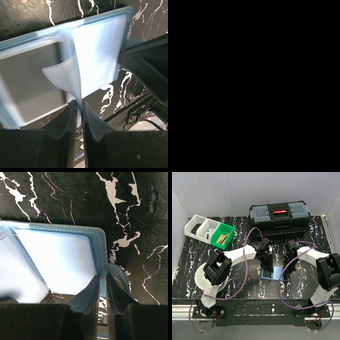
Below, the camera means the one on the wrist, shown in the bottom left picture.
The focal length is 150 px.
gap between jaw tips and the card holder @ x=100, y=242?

46 mm

